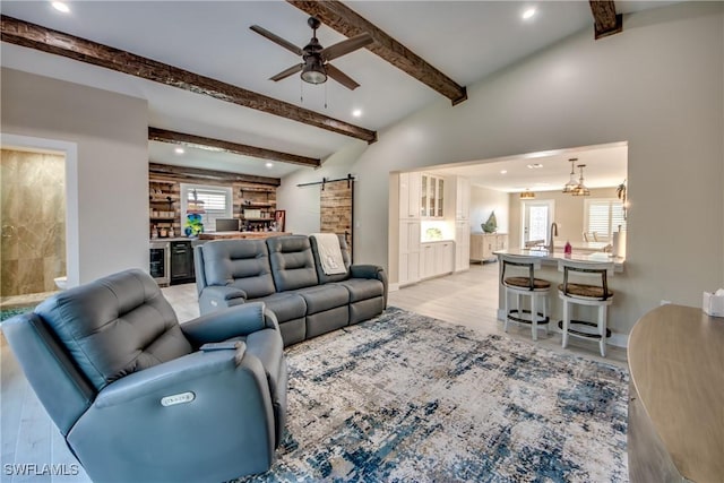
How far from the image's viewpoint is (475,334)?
11.6ft

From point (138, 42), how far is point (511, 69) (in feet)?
14.3

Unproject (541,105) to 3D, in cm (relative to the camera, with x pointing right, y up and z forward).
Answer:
(221, 168, 391)

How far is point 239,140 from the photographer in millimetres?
5980

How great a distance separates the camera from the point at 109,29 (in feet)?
9.98

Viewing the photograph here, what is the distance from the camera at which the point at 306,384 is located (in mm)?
2477

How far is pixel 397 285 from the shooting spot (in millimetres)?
5996

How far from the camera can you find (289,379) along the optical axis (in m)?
2.56

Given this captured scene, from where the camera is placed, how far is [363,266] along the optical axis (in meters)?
4.34

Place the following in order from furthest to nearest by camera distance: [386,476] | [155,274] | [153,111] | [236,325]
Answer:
[155,274] → [153,111] → [236,325] → [386,476]

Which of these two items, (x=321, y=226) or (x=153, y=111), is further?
(x=321, y=226)

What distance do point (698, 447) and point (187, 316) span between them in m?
4.83

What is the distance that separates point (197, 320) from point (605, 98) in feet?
14.7

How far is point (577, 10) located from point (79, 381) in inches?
193

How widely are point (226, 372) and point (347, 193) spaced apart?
18.0 feet

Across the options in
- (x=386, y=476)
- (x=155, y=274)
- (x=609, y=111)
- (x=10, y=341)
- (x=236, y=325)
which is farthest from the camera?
(x=155, y=274)

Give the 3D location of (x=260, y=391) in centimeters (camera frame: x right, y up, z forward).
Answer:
(-46, -69, 145)

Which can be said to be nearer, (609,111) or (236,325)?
(236,325)

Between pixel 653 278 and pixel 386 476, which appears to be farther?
pixel 653 278

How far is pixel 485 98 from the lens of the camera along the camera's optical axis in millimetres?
4438

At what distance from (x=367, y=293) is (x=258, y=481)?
2.46 meters

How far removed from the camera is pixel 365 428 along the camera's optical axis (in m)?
1.96

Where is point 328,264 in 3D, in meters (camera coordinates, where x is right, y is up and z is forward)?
(-0.43, -0.29, 4.12)
